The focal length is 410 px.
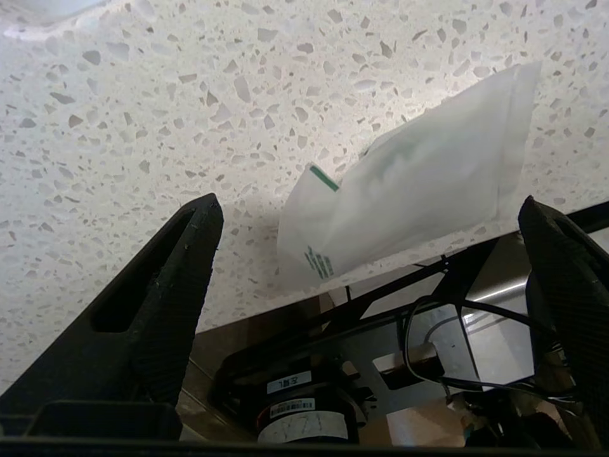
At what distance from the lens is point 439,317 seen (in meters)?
0.31

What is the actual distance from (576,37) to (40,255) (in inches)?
7.82

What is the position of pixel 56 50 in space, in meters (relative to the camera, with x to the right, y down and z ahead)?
(-0.067, -0.048, 0.119)

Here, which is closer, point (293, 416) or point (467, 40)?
point (467, 40)

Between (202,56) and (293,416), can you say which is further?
(293,416)

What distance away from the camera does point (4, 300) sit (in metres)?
0.18

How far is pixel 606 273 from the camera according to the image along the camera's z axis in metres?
0.08

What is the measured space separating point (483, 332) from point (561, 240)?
0.25m

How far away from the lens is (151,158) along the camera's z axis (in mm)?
139

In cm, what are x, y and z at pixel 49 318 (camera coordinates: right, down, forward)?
(-11.0, 3.9, 18.7)

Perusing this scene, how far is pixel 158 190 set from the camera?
5.79 inches

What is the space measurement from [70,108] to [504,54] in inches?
5.15

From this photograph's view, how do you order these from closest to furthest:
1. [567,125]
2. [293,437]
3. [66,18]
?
[66,18] < [567,125] < [293,437]

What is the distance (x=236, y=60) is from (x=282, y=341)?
0.27m

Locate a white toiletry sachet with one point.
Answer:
(420, 185)

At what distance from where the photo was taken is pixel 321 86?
0.12m

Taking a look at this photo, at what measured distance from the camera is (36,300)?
17.9 cm

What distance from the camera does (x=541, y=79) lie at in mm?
126
